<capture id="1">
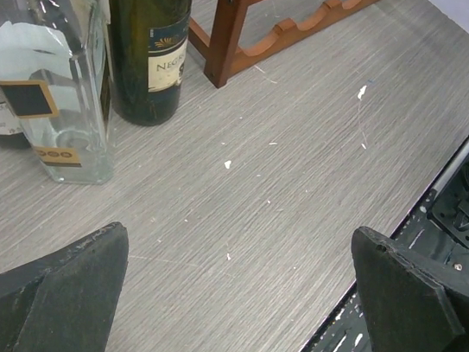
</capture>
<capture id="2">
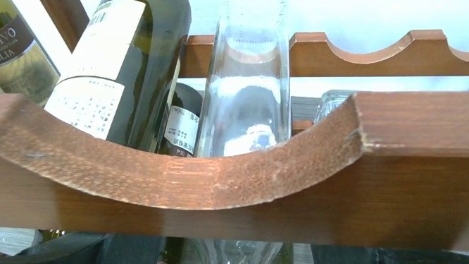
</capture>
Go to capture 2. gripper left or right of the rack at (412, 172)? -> Left.
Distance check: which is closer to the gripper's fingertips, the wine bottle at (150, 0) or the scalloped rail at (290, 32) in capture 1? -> The wine bottle.
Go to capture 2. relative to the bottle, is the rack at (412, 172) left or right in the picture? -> Right.
